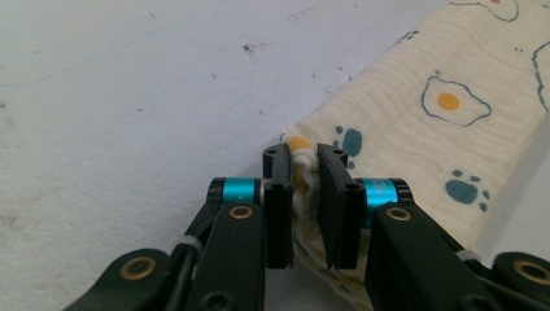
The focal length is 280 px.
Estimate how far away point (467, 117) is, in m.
0.135
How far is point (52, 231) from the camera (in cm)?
9.9
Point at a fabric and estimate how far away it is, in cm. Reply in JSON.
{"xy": [433, 119], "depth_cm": 13.0}
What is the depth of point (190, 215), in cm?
10.7
